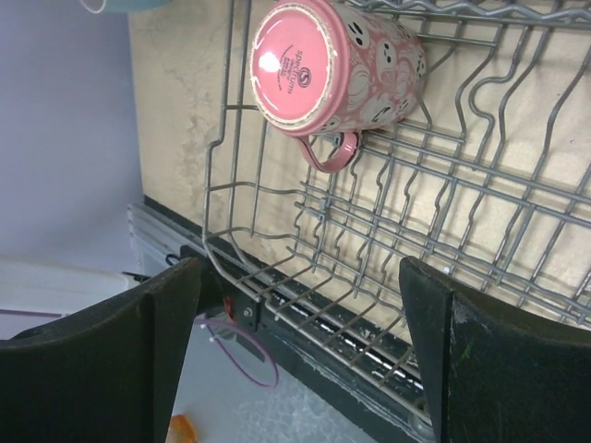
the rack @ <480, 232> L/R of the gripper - right
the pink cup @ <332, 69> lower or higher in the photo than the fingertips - higher
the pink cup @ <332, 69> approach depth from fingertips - 5 in
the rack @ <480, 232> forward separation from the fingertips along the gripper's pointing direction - 4 in
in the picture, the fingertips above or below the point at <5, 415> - above
